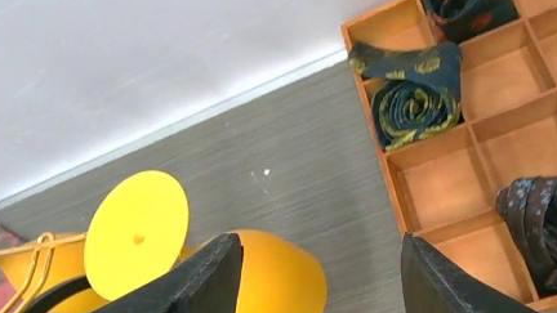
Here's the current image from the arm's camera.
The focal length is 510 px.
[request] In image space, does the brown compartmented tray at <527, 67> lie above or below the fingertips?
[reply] above
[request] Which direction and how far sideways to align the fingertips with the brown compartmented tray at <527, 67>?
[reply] right: 20.2 centimeters
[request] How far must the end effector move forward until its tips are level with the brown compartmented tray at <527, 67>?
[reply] 33.1 centimeters
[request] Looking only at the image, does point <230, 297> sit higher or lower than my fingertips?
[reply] lower
